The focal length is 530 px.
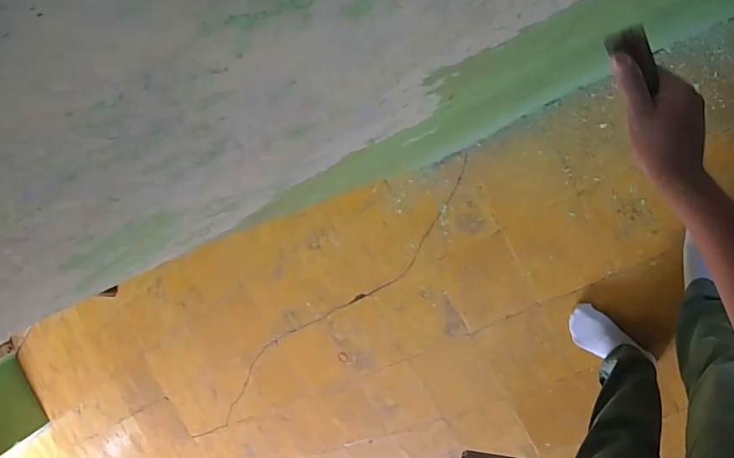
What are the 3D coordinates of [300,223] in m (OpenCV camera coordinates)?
(-0.180, -0.016, 1.420)

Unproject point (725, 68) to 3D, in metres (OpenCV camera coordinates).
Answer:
(0.695, -0.346, 0.839)

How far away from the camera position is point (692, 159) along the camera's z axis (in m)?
0.379

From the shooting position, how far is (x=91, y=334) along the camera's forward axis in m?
2.214

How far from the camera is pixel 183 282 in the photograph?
1720 millimetres

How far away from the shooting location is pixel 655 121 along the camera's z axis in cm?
38.8

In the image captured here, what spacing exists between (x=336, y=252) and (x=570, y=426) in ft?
2.518

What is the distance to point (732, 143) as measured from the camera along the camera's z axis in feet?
2.851

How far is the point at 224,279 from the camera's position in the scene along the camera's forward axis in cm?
162.1

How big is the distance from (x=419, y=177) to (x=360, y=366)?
0.569 meters

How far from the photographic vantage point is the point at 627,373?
0.926 meters

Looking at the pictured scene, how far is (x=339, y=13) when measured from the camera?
215mm

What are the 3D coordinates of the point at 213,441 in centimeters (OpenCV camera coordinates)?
(-65.6, 82.3, 193.5)

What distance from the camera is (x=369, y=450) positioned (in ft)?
5.027
